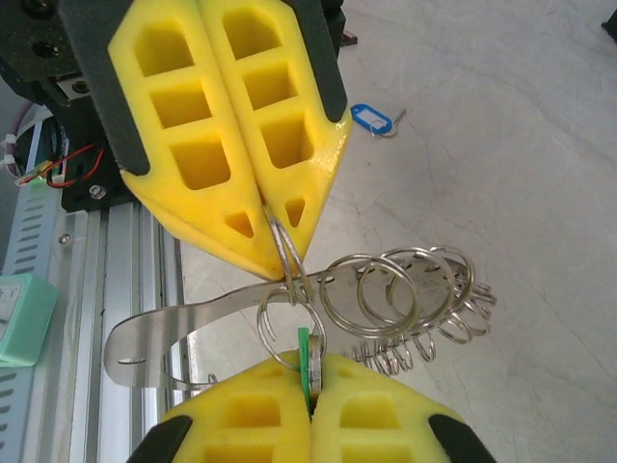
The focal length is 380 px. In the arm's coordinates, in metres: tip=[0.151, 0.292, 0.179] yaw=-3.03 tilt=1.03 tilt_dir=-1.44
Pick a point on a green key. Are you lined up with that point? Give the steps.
Green key: pixel (304, 358)
Going straight down, the gripper lands at: (321, 434)
Offset right in the image ≈ 0.000 m
Offset up in the image ≈ 0.001 m
Image right, in the arm's axes = (cos(yaw), sin(yaw)) = (cos(-3.03), sin(-3.03)) = (-0.994, -0.111)
Image up, in the arm's axes = (-sin(yaw), cos(yaw)) = (0.111, -0.994)
Move = offset right × image right + offset up × image up = 0.000 × (-0.994, -0.111) + 0.001 × (0.111, -0.994) = (0.000, -0.001) m
Target = tip + move = (0.151, 0.292) + (0.000, -0.001) = (0.151, 0.291) m
Length of the move = √(0.000² + (-0.001)²) = 0.001 m
Lined up (within 0.02 m)? 0.001 < 0.02, so yes
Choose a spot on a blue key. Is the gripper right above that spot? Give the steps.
Blue key: pixel (371, 118)
Going straight down, the gripper lands at: (321, 434)
Offset right in the image ≈ 0.058 m
Offset up in the image ≈ 0.272 m
Image right, in the arm's axes = (cos(yaw), sin(yaw)) = (cos(-3.03), sin(-3.03)) = (-0.994, -0.111)
Image up, in the arm's axes = (-sin(yaw), cos(yaw)) = (0.111, -0.994)
Move = offset right × image right + offset up × image up = 0.058 × (-0.994, -0.111) + 0.272 × (0.111, -0.994) = (-0.027, -0.277) m
Target = tip + move = (0.151, 0.292) + (-0.027, -0.277) = (0.124, 0.015) m
Length of the move = √((-0.027)² + (-0.277)²) = 0.278 m
Lined up (within 0.02 m)? 0.278 ≥ 0.02, so no
